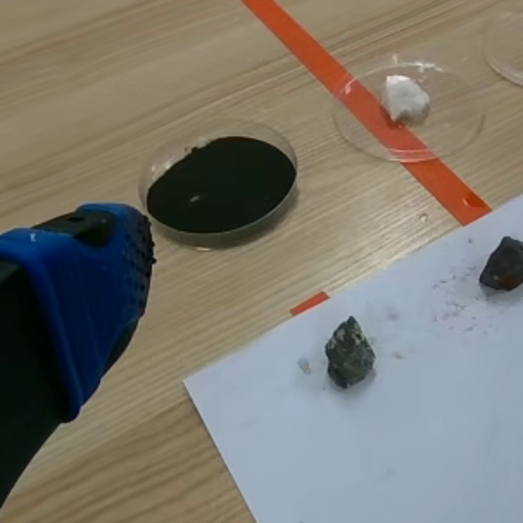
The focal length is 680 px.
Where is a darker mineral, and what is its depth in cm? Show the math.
Position in the image: (508, 266)
Edge pixels: (498, 288), (521, 242)
Size in pixels = √((521 − 498)² + (288 − 242)²) = 51 px
Physical size ≈ 2.5 cm
Depth = focal length × physical size ÷ size in pixels = 680 × 2.5 ÷ 51 = 33.3 cm
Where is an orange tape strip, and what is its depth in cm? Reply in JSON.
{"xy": [435, 176], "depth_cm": 38.4}
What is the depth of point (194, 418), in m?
0.30
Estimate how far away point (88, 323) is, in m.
0.10
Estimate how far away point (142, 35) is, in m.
0.49
